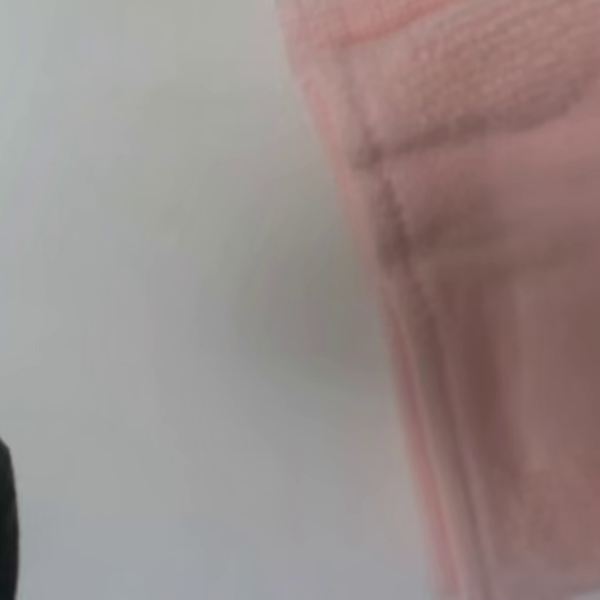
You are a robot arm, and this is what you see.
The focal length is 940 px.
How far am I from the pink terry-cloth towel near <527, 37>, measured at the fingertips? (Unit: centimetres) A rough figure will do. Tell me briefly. approx 8 cm
